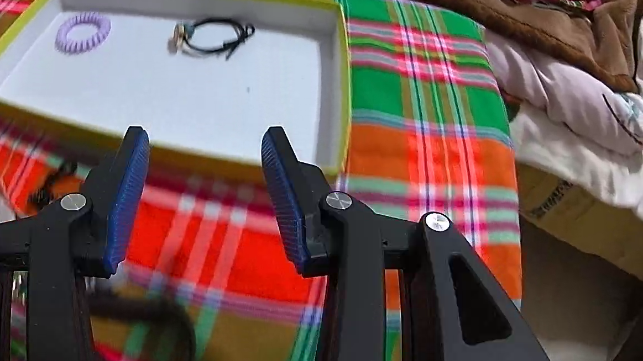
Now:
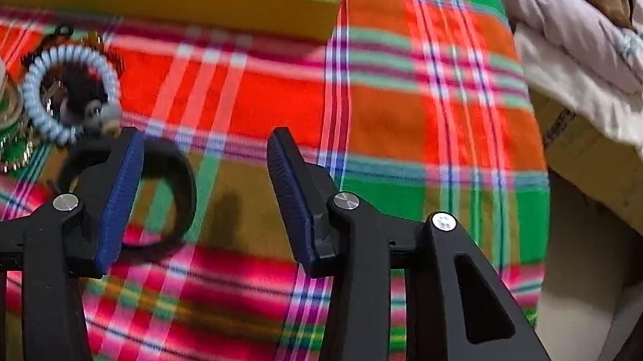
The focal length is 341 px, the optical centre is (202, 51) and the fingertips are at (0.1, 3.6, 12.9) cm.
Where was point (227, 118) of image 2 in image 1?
[225, 276]
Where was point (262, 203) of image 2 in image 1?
[254, 348]
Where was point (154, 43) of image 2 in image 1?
[158, 192]
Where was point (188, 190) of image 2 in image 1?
[187, 338]
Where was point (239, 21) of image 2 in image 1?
[239, 173]
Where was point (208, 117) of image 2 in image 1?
[208, 273]
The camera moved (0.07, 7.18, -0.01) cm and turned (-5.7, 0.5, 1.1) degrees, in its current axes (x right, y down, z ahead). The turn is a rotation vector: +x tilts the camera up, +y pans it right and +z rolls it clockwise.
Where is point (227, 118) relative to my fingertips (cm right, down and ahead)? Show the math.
Same point in image 1: (225, 276)
Lens distortion: too large to triangulate
Depth ≈ 16.5 cm
Right of the camera = (x − centre x) × depth / focal length = (227 − 202) × 16.5 / 341 = 1.2 cm
Down from the camera = (y − centre y) × depth / focal length = (118 − 51) × 16.5 / 341 = 3.2 cm
Offset = (right, down, depth) − fingertips = (1.2, 3.2, 16.5) − (0.1, 3.6, 12.9) = (1.1, -0.4, 3.6) cm
Between the fingers? no
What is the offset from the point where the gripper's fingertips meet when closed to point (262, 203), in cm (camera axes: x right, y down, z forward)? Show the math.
Same point in image 1: (254, 348)
Lens distortion: too large to triangulate
Depth ≈ 13.6 cm
Right of the camera ≈ 2.6 cm
Down from the camera ≈ 6.6 cm
Offset = (right, down, depth) − fingertips = (2.6, 6.6, 13.6) − (0.1, 3.6, 12.9) = (2.5, 3.0, 0.7) cm
Between the fingers? no
